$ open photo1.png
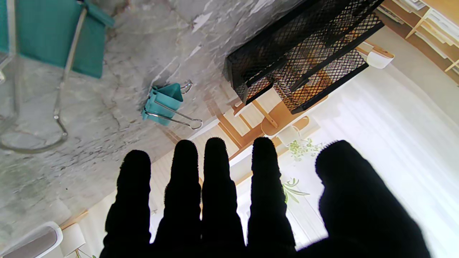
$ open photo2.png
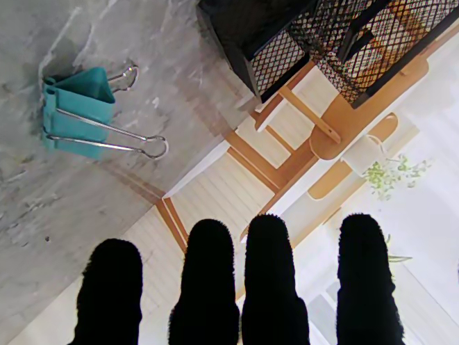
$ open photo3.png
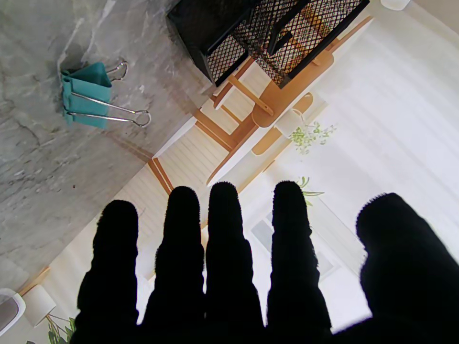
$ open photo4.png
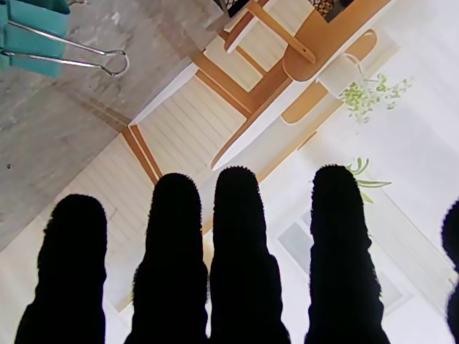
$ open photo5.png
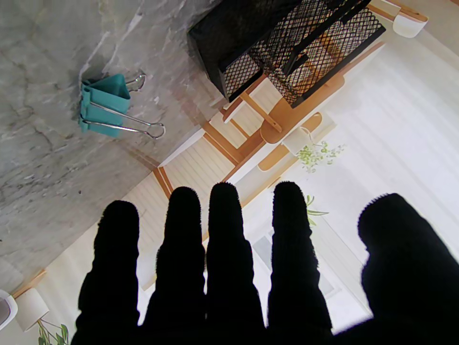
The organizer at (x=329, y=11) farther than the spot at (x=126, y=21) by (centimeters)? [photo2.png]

3.5

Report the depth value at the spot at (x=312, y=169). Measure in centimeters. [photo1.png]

44.8

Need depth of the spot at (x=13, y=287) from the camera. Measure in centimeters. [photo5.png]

50.5

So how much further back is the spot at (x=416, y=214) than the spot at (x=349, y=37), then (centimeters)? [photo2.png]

22.1

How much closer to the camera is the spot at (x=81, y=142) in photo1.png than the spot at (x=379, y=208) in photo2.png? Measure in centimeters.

27.4

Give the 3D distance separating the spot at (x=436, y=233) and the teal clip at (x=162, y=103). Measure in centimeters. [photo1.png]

56.2

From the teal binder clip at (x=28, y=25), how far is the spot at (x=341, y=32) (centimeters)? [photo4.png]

37.5

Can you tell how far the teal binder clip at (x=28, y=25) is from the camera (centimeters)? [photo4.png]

17.7

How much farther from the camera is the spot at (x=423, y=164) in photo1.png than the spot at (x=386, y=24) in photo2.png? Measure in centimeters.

15.8

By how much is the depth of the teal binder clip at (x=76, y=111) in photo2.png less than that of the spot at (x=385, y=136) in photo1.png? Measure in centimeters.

23.8

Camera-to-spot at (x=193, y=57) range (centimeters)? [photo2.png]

26.3

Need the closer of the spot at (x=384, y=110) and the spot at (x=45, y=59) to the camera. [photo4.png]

spot at (x=45, y=59)

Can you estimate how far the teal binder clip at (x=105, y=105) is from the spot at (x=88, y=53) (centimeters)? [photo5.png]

3.8

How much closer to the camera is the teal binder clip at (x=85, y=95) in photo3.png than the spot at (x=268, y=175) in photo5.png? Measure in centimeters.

32.0

